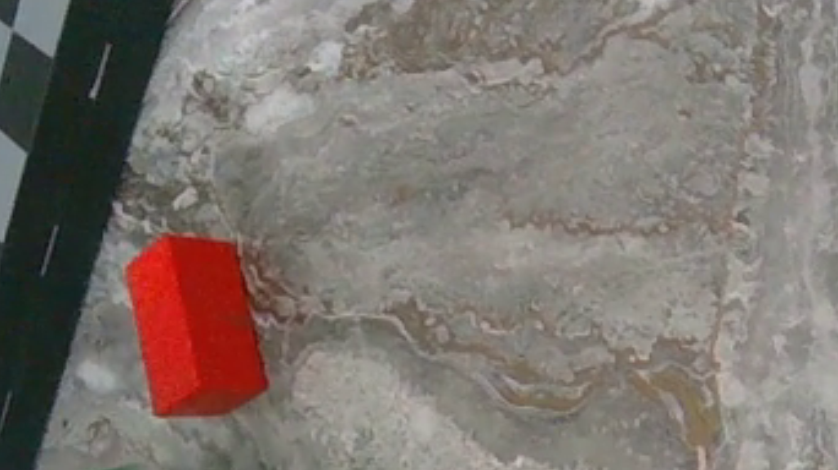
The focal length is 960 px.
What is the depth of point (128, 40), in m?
0.387
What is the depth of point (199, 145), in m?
0.379
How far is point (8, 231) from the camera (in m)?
0.387
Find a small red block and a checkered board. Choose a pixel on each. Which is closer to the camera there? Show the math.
Small red block: at (187, 280), depth: about 33.8 cm
Checkered board: at (28, 3), depth: about 38.5 cm
Depths: 33.8 < 38.5
Answer: small red block
